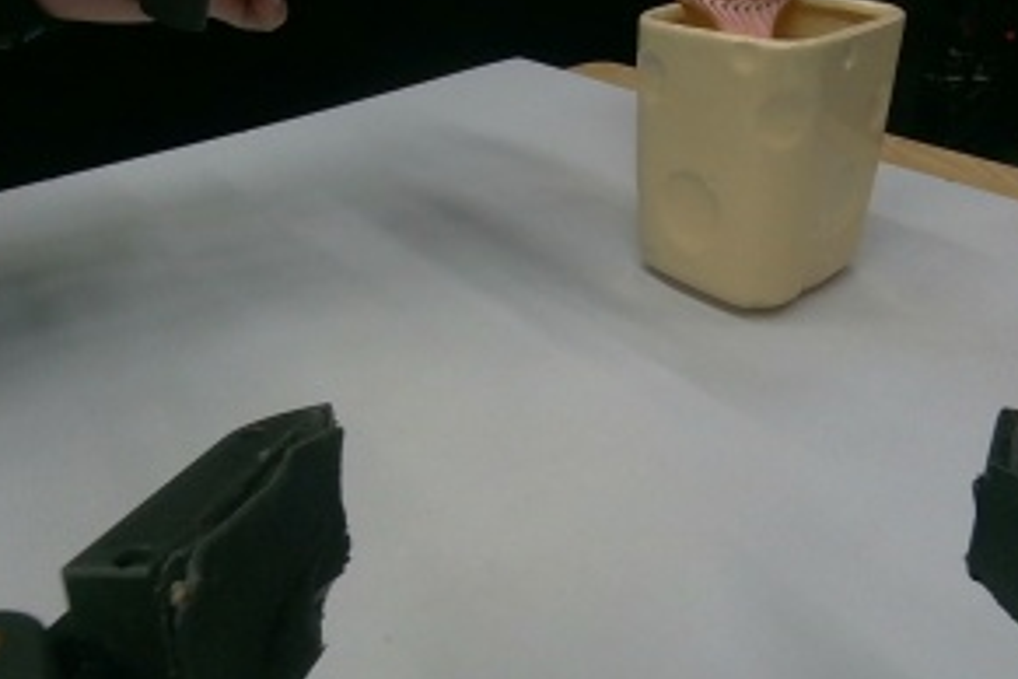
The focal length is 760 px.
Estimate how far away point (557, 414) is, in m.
0.278
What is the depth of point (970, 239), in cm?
36.9
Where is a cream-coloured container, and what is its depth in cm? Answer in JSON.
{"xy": [764, 110], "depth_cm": 26.5}
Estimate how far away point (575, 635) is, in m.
0.204
